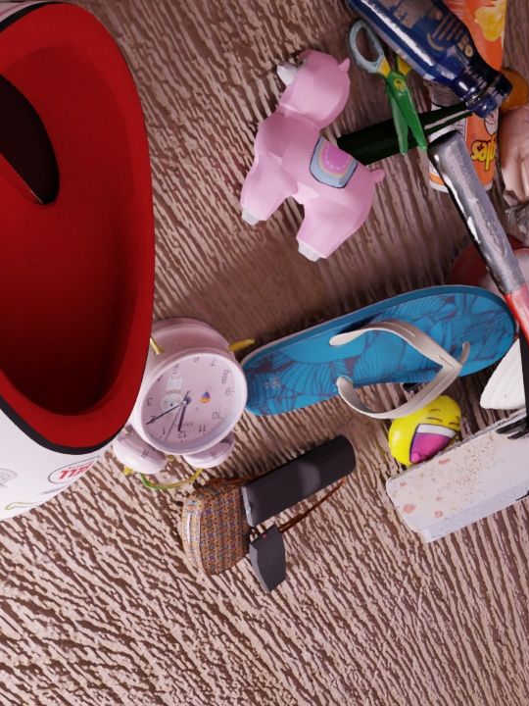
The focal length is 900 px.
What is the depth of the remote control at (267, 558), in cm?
94.2
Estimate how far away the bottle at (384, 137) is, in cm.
80.4
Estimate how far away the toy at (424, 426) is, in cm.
100.5
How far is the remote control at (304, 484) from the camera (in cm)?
91.8
